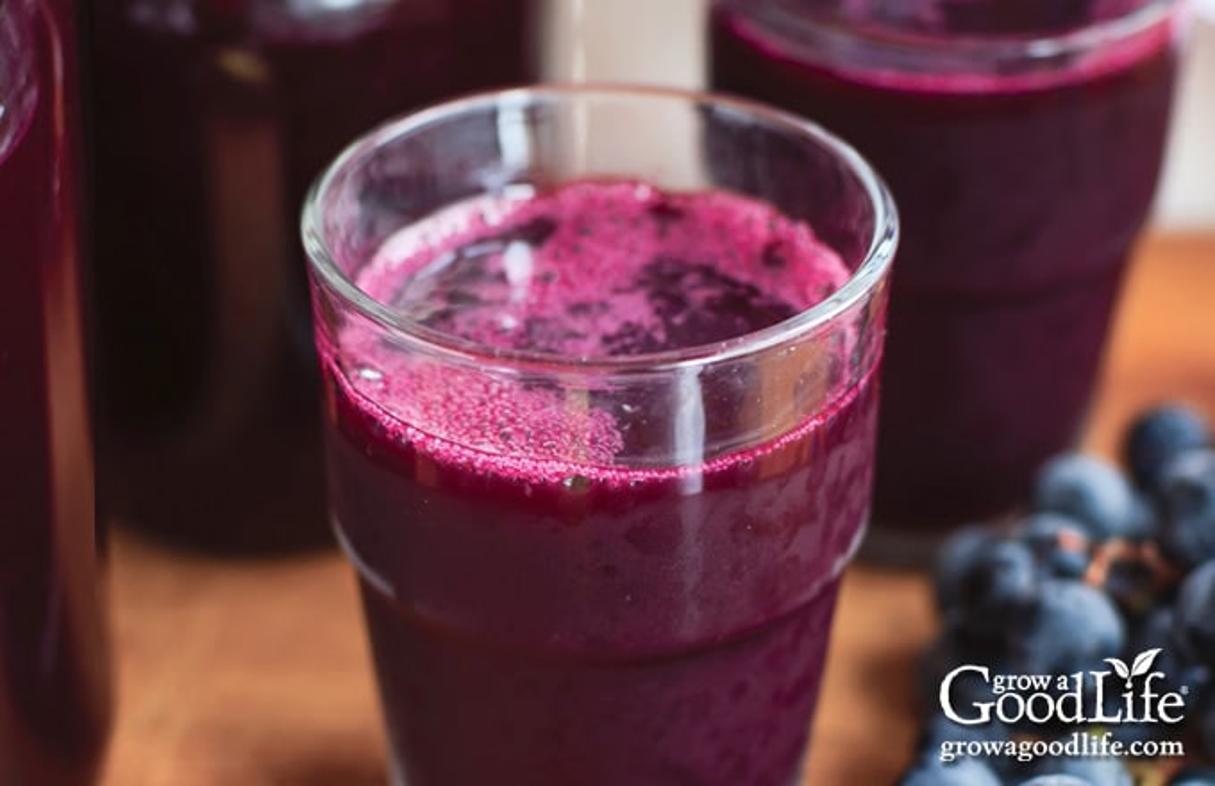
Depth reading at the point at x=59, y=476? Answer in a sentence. From the lens, the point at x=59, y=476 is about 15.1 inches away.
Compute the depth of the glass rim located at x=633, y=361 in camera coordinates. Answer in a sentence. Measured from the camera, the glass rim located at x=633, y=361 is 14.1 inches away.
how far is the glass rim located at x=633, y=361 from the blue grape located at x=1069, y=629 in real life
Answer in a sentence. The direct distance between the blue grape located at x=1069, y=629 and the glass rim located at x=633, y=361 works out to 3.8 inches.
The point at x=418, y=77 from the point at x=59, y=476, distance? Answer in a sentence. A straight line from the point at x=418, y=77 to the point at x=59, y=476 would be 3.7 inches long.
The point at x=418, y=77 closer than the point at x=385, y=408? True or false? False
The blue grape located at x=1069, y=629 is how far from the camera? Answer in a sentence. From where the picture was taken, the blue grape located at x=1069, y=629 is about 16.5 inches away.
